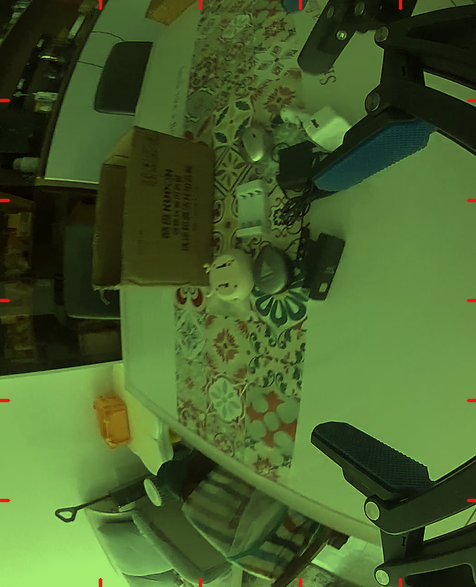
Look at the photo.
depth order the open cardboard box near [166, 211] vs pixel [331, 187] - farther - the open cardboard box near [166, 211]
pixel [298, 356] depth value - 33 cm
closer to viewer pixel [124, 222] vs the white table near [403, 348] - the white table near [403, 348]
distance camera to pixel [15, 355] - 97 cm
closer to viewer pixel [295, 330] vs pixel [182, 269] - pixel [295, 330]
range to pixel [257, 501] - 41 cm
